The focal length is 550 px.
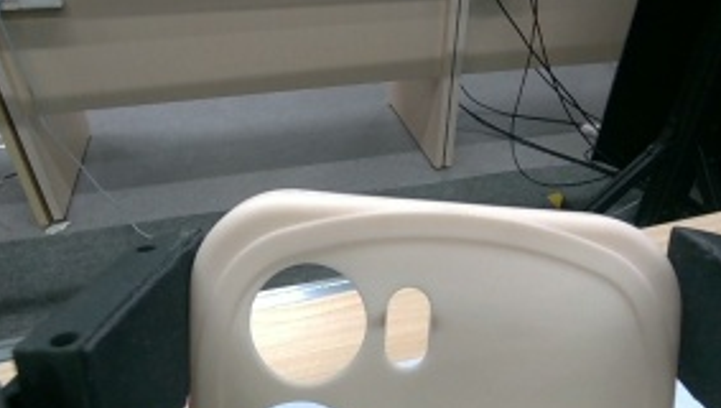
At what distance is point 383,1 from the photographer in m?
1.491

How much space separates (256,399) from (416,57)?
1599mm

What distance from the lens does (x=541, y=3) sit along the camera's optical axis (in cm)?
153.8

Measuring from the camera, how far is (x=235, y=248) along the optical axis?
0.088 meters

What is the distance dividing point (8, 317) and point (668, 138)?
1.651 m

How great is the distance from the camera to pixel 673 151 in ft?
4.431

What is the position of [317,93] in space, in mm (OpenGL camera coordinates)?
(-175, 457, -2310)

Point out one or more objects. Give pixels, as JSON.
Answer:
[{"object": "case", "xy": [426, 358]}]

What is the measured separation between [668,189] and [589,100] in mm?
799

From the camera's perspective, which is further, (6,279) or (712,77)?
(6,279)

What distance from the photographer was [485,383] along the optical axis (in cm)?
8.9

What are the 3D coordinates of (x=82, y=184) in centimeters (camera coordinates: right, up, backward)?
(-86.8, 5.9, -177.1)

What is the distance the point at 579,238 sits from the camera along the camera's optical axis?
0.282 feet

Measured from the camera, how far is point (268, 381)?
91 millimetres

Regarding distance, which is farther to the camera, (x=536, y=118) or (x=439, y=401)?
(x=536, y=118)

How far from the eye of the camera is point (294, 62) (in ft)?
5.078

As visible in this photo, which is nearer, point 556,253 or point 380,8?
point 556,253

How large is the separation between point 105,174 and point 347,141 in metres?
0.804
